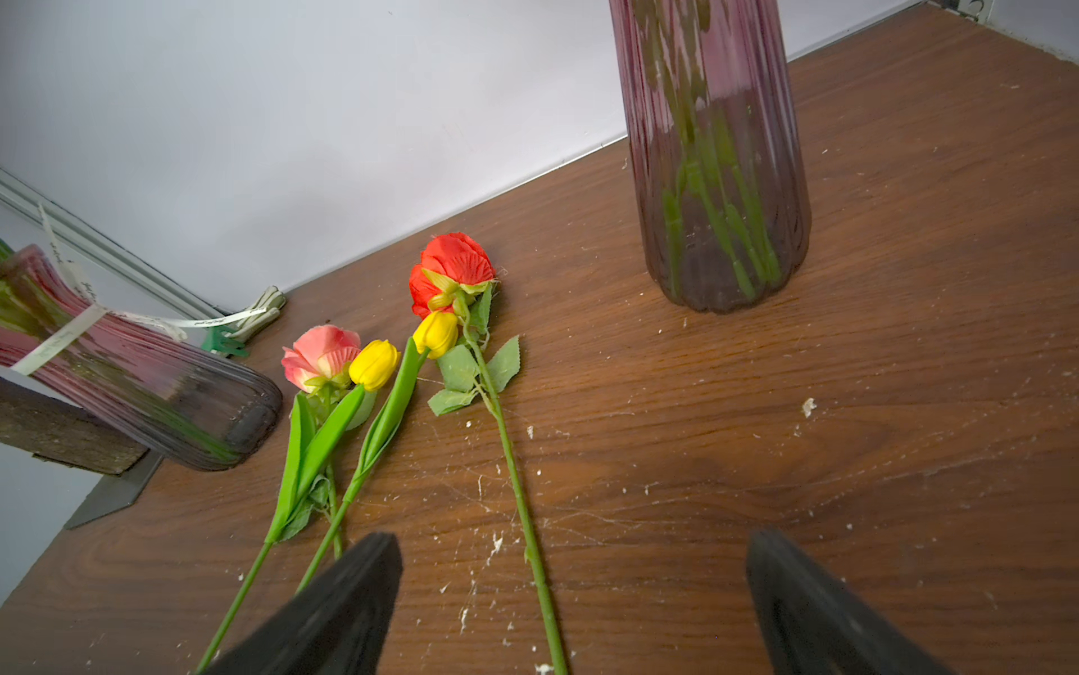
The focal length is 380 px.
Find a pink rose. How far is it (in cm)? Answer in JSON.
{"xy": [323, 350], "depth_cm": 37.8}
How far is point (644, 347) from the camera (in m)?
0.267
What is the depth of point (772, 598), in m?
0.085
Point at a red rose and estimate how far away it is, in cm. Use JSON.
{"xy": [455, 261], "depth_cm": 36.2}
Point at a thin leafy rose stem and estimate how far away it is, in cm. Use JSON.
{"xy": [489, 392], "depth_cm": 29.6}
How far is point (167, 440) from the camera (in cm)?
36.5
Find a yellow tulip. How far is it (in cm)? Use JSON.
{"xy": [372, 369], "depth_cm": 34.1}
